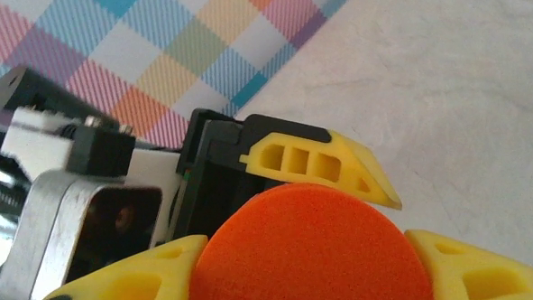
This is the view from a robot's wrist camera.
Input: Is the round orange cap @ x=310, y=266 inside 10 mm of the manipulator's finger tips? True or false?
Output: false
